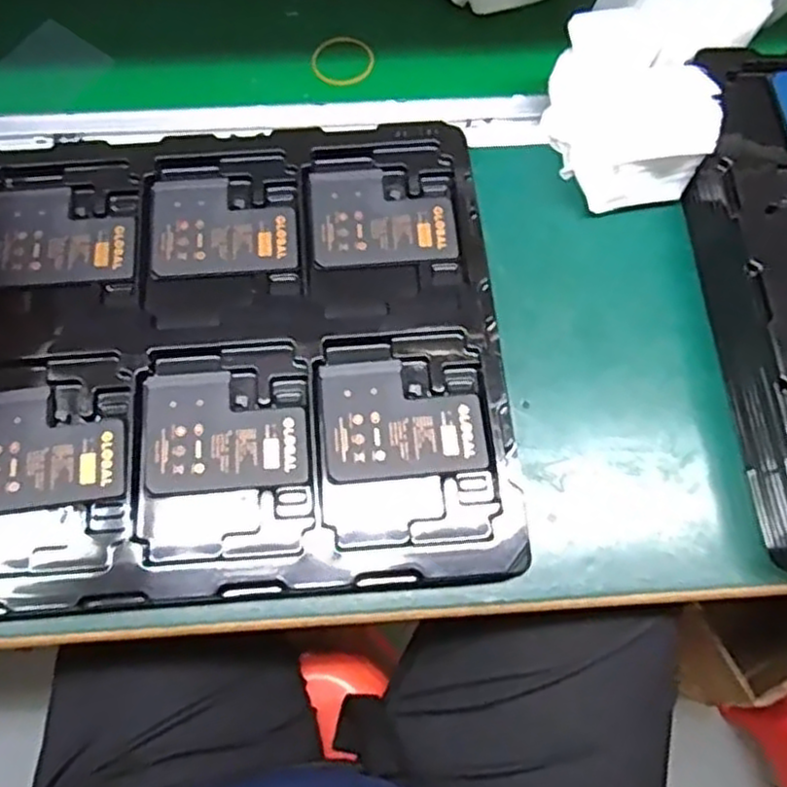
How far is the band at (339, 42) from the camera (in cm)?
54.1
